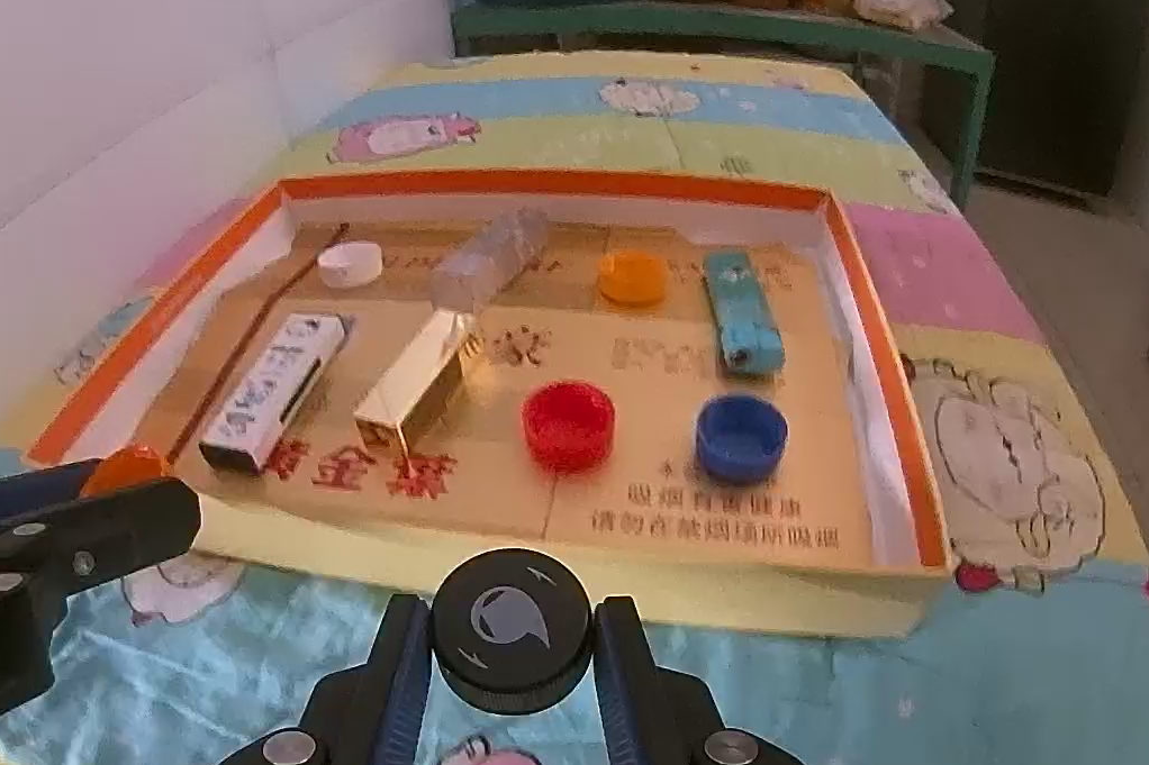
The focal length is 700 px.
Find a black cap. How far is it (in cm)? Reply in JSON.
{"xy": [514, 617], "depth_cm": 11.9}
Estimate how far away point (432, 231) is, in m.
0.36
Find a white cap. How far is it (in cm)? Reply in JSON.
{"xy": [358, 262], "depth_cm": 31.1}
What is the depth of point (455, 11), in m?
0.89
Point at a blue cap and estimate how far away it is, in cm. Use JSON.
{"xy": [739, 429], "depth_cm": 22.2}
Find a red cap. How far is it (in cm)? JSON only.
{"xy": [570, 419], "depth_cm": 23.6}
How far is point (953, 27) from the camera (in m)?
1.45
